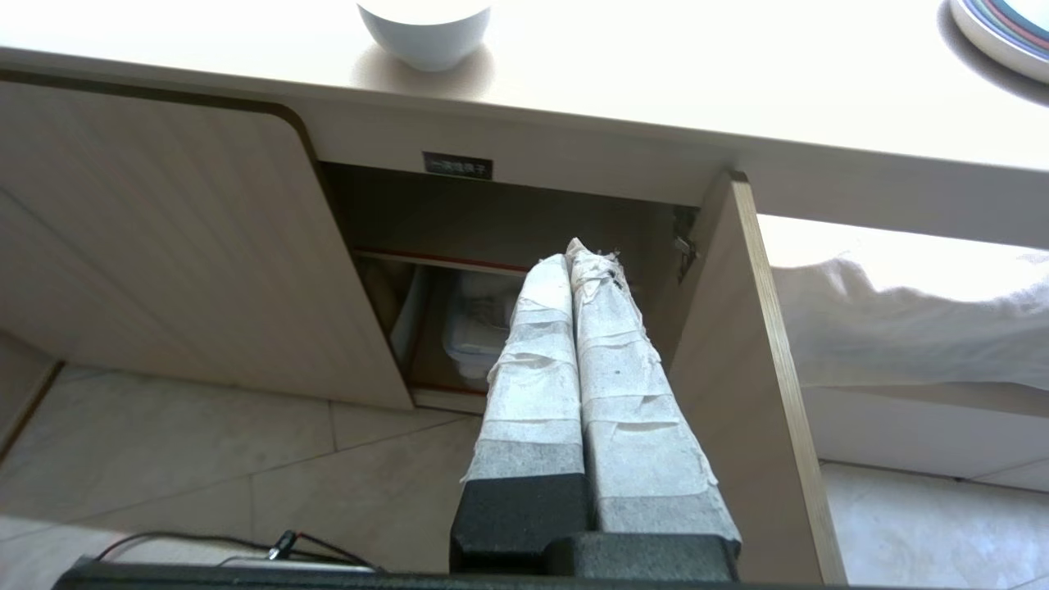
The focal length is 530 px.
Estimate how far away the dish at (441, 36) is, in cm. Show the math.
Actual size ~ 8.5 cm
Edge pixels: (372, 36), (483, 36)
Size in pixels = 483 - 372 = 111 px
Depth = focal length * actual size / size in pixels = 530 * 8.5 / 111 = 40.6 cm
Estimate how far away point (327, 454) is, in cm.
119.3
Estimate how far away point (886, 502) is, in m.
1.199
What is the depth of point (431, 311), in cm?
124.9
